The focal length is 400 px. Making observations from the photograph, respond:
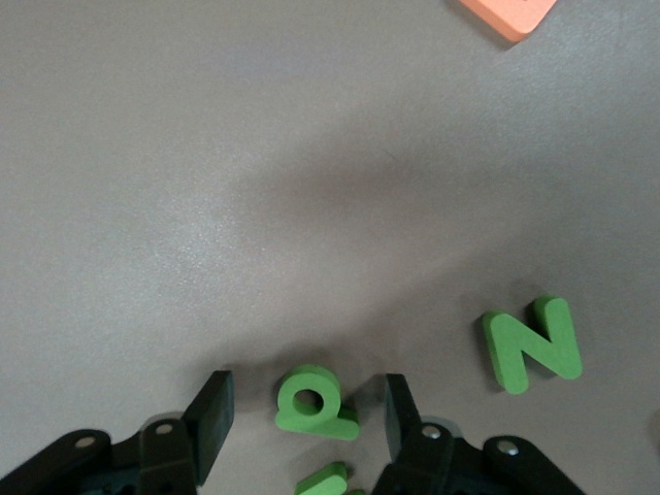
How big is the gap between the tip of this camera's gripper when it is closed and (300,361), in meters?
0.02

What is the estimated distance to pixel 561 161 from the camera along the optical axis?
14.7 centimetres

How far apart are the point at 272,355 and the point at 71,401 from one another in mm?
85

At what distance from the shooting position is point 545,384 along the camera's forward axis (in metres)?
0.16

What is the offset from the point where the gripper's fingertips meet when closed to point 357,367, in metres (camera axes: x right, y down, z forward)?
(0.020, -0.017, -0.007)

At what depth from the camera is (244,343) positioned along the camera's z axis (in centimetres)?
15.7

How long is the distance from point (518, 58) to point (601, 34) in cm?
3.0

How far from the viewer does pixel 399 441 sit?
12.1 cm

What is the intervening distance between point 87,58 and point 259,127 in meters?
0.07

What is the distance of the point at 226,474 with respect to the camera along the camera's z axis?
16.3 cm

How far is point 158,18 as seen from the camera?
145 mm

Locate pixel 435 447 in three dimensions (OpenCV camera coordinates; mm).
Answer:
(28, 52, 107)

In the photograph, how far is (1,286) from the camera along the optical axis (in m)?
0.16

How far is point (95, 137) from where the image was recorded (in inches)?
5.89

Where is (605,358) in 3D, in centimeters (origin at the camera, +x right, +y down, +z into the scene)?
(10.6, 4.2, 15.4)

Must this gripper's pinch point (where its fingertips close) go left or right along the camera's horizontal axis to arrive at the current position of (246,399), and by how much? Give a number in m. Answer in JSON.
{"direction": "left", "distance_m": 0.024}

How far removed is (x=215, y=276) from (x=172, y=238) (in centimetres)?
2.2

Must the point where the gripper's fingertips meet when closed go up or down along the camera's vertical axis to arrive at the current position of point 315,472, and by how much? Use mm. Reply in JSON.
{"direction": "down", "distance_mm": 28}

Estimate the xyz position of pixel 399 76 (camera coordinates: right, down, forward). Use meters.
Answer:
(0.024, -0.064, 0.145)

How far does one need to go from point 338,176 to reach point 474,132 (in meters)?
0.05

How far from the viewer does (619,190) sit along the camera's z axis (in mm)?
148

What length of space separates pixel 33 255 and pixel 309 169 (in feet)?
0.37
